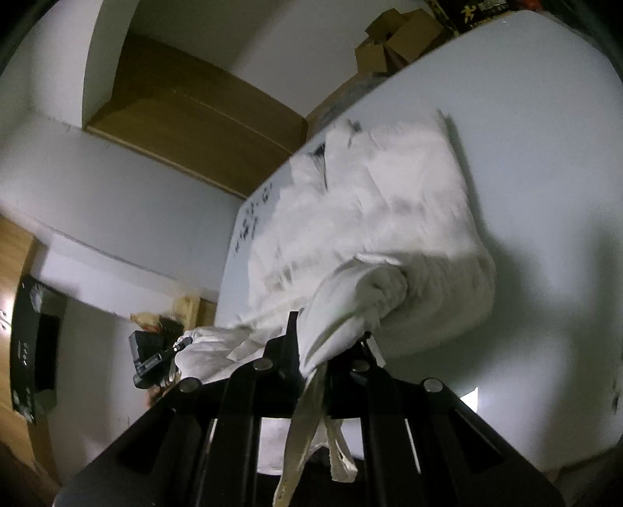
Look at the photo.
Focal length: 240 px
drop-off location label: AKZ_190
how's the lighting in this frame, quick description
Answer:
dim and uneven, dark corners
what depth is point (168, 126) at
(Unit: centimeters)
Answer:
104 cm
Give the depth of the spot at (187, 113) relative to the camera. (Unit: centimeters)
Answer:
114 cm
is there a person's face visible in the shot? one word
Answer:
No
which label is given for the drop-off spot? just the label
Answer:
AKZ_190
depth from camera for point (191, 397)
(Unit: centimeters)
Answer:
6 cm
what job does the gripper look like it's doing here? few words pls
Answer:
handling soft white fabric
